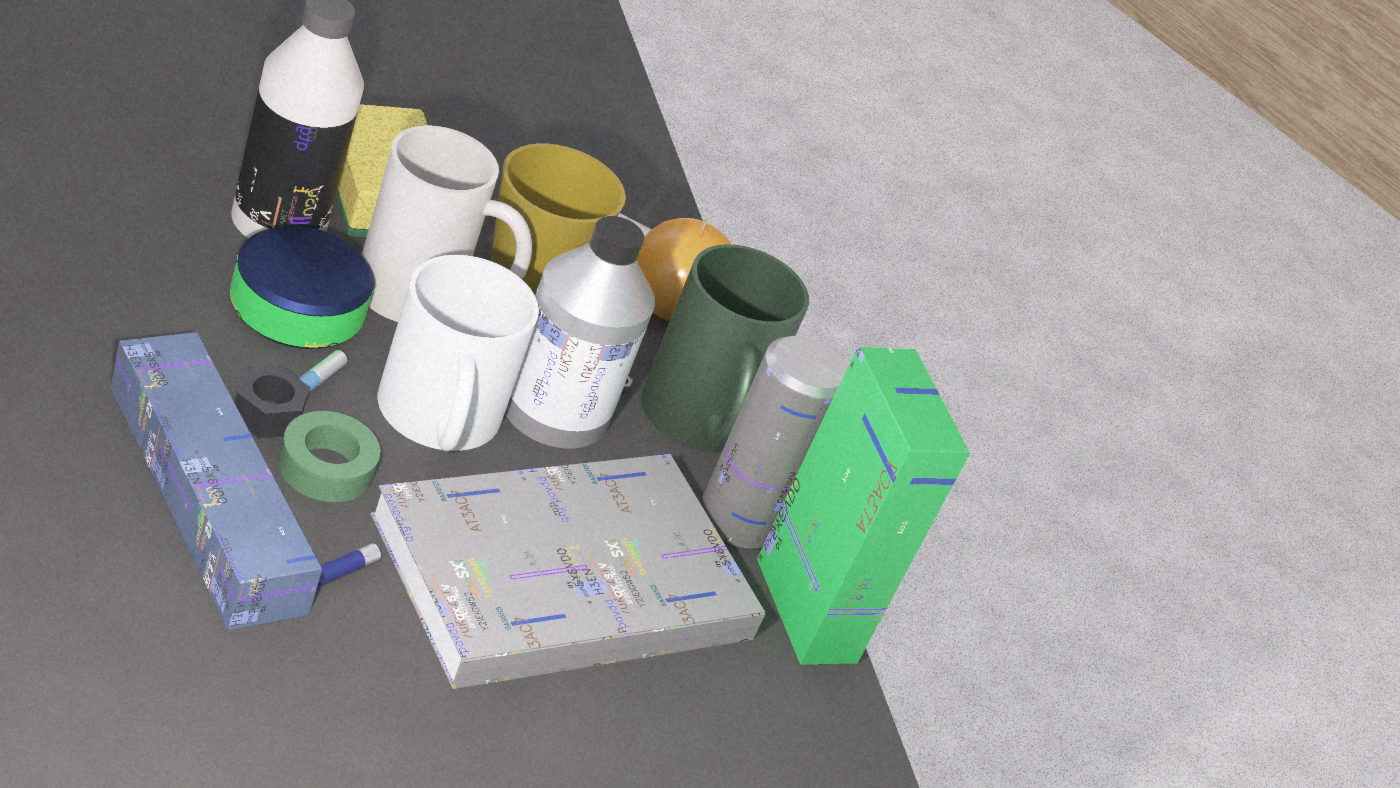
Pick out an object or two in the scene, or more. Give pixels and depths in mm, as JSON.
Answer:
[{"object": "can", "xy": [301, 287], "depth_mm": 1320}, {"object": "nut", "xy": [272, 390], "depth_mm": 1283}]

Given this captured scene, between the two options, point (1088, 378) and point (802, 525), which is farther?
point (1088, 378)

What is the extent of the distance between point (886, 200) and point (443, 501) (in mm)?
1802

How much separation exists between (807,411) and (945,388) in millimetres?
1455

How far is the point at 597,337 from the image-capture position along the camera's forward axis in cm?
128.2

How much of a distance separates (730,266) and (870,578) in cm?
25.1

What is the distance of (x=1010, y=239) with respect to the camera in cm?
298.9

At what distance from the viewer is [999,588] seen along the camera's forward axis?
243.1 cm

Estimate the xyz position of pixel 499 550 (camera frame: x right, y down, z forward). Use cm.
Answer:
(-11.3, 8.8, 122.2)

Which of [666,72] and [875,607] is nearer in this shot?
[875,607]

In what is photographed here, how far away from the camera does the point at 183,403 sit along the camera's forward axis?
1209 mm

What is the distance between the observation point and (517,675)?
118.5cm

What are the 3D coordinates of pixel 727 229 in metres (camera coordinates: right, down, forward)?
(0.035, -0.212, 2.792)

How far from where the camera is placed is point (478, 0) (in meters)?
1.701

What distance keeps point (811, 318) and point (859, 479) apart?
4.943 feet

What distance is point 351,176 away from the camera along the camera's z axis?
4.666ft

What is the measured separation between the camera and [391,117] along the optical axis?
1.479 metres

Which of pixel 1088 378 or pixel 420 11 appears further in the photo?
pixel 1088 378
